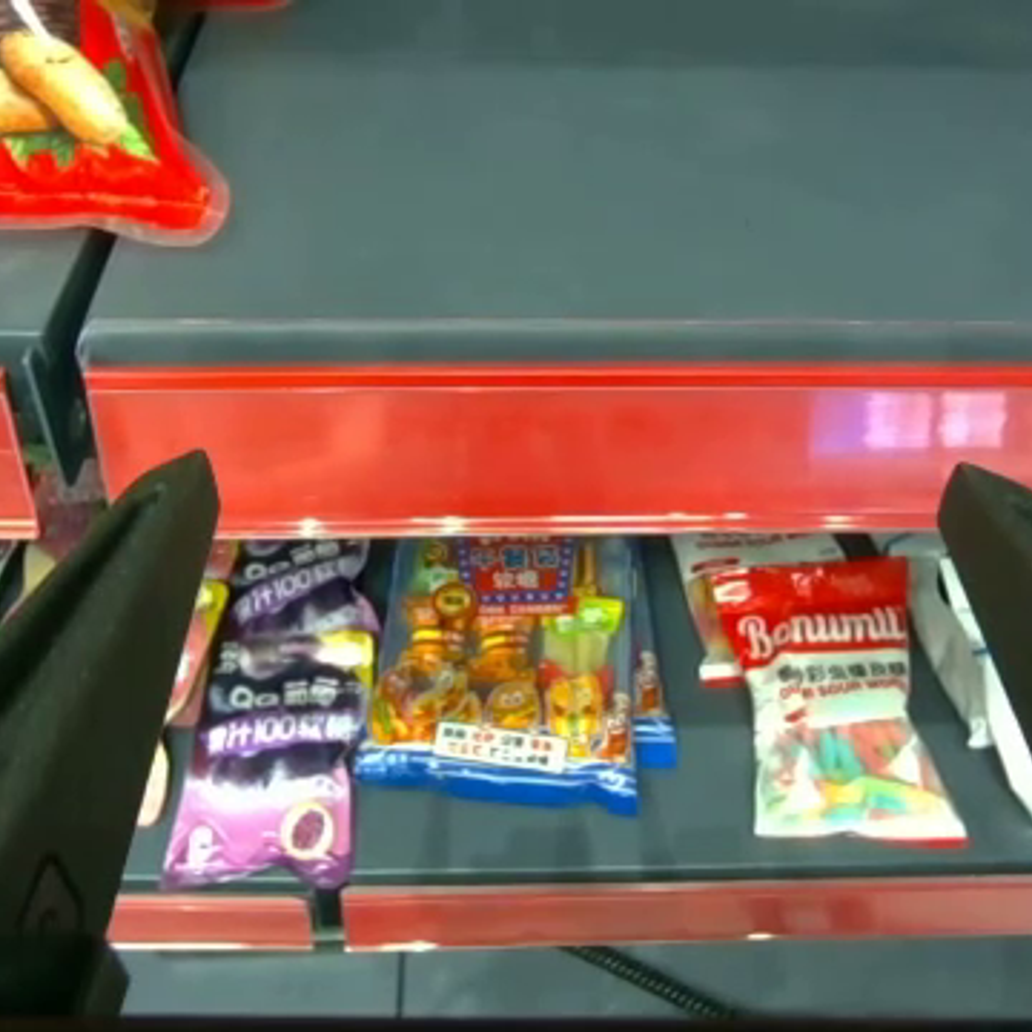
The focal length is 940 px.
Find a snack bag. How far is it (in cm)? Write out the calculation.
Location: (812, 617)
Edge pixels: (813, 566), (860, 835)
Apparent span = sqrt((860 - 813)^2 + (835 - 566)^2) = 273 px
Physical span: about 16.7 cm
Depth = focal length * physical span / apparent span = 940 * 16.7 / 273 = 57.5 cm
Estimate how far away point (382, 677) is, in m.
0.554
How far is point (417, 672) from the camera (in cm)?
55.3
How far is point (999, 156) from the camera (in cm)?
24.8
